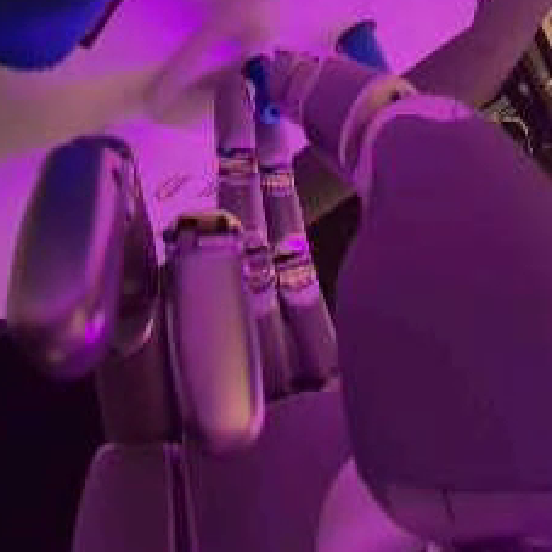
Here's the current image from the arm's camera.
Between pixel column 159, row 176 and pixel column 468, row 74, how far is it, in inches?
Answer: Straight line: 12.7 in.
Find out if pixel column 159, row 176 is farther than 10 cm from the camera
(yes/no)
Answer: Yes.
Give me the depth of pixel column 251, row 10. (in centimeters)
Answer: Estimated at 9.1 cm.
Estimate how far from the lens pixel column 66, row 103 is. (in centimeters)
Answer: It's about 9.4 cm away.
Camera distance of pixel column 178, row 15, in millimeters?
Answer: Looks like 86 mm.
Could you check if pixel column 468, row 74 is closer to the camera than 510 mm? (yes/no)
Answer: Yes.
